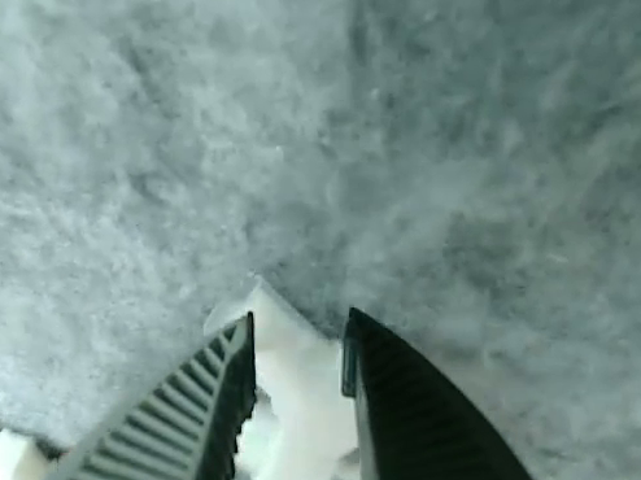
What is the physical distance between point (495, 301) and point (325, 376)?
0.044 meters

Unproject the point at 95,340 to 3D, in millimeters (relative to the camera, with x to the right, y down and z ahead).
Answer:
(-60, 27, 155)

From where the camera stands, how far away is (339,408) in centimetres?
14.1

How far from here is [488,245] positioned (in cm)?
11.3

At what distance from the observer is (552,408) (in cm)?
13.6

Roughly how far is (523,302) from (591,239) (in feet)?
0.063

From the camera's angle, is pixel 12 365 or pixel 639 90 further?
pixel 12 365

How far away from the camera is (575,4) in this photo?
86mm

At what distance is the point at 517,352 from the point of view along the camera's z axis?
0.128 m

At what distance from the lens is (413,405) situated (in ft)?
0.328

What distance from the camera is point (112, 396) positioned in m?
0.170

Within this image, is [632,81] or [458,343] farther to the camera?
[458,343]

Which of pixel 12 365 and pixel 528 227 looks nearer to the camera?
pixel 528 227

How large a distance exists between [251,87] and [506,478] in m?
0.075

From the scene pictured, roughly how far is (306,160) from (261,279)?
3.3 cm

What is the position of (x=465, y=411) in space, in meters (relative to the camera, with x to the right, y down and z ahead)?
(0.024, 0.029, 0.098)

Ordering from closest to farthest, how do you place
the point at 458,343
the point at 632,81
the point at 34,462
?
the point at 632,81
the point at 458,343
the point at 34,462

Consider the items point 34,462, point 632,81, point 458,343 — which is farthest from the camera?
point 34,462

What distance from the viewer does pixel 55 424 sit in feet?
0.598

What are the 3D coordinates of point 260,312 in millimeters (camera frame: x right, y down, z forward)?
(-14, 16, 132)

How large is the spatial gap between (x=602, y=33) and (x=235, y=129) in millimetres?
61

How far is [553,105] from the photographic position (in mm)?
95

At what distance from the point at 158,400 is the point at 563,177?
8.0cm
